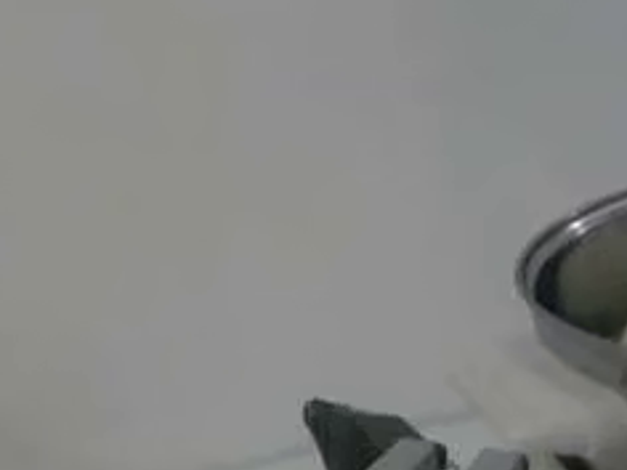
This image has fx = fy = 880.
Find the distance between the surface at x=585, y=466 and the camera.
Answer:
41 centimetres
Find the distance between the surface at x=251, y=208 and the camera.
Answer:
73 centimetres
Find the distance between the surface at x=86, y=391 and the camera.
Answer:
74 centimetres
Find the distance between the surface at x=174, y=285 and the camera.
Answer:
73 centimetres
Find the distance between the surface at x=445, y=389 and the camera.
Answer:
77 centimetres
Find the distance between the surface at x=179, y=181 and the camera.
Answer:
71 centimetres
